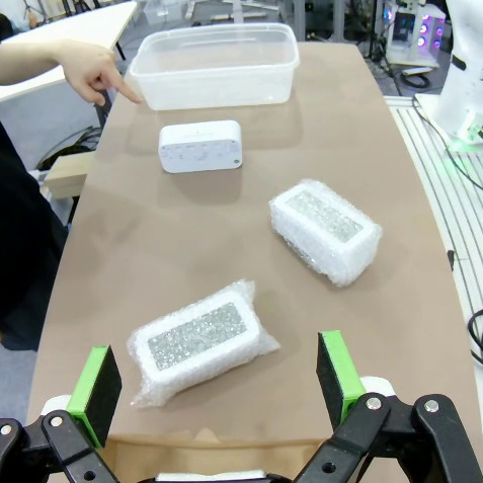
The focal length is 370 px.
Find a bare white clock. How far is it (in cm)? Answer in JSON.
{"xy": [200, 147], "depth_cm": 56.9}
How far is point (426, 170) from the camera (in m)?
0.740
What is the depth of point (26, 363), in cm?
143.9
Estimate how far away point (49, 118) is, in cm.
240.0
